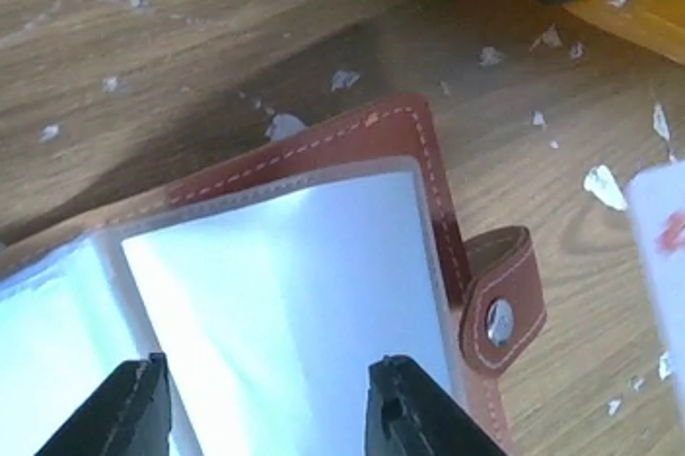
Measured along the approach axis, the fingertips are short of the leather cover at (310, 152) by 6.7 centimeters.
